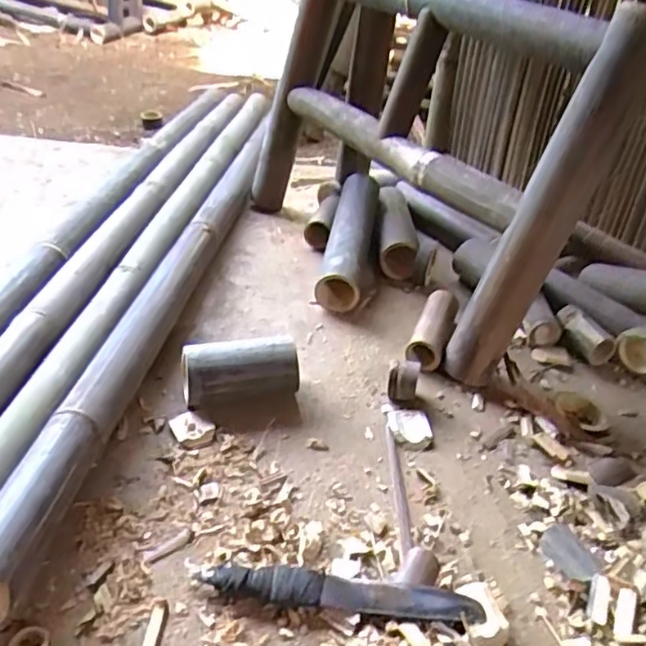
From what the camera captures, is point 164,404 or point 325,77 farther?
point 325,77

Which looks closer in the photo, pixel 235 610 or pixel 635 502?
pixel 235 610

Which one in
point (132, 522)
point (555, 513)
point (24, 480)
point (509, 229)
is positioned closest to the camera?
point (24, 480)

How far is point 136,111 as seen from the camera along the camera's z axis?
83.50 inches

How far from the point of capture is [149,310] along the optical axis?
87.0 centimetres

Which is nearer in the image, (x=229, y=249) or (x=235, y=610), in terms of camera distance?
(x=235, y=610)

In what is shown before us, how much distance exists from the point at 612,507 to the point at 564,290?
0.419 metres

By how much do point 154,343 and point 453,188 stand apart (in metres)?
0.451

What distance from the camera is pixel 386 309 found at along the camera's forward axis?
40.64 inches

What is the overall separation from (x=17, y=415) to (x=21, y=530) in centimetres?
17.6

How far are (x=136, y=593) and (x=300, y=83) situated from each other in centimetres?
88.5

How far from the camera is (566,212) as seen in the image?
754 millimetres

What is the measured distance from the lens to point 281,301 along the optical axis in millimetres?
1016

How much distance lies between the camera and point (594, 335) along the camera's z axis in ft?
3.098

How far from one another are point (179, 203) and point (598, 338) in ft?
2.455

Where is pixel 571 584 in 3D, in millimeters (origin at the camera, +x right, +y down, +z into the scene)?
(253, 266, 642)

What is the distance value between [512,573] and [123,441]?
1.497 ft

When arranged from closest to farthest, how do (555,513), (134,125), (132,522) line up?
(132,522) → (555,513) → (134,125)

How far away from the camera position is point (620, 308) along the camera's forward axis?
97.8 cm

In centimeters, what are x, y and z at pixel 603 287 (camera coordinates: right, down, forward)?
(45.1, -5.7, 101.7)

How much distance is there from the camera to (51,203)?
1.183 metres

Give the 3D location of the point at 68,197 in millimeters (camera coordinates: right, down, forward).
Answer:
(-479, -236, 1188)

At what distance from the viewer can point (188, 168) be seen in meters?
1.265
